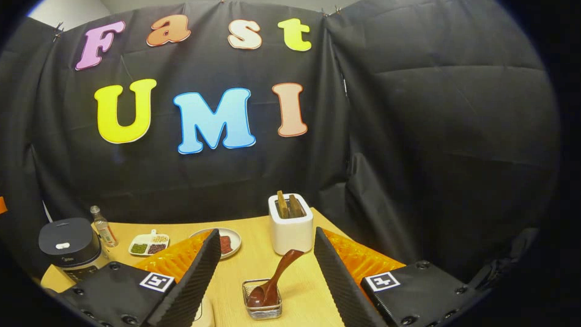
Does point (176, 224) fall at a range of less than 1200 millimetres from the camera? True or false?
True

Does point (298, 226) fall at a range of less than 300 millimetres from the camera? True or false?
False

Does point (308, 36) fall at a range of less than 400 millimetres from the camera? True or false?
False

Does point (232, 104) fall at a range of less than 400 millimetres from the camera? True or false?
False

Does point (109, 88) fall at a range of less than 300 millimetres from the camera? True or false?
False

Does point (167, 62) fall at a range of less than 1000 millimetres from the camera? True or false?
True

